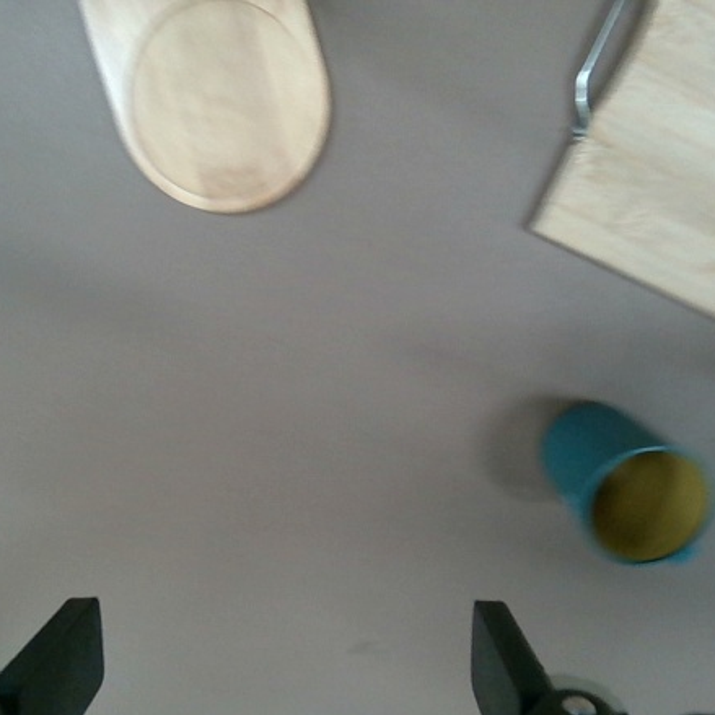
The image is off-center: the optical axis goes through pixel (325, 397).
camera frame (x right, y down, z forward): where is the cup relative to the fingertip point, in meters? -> (0.233, 0.007, 0.281)
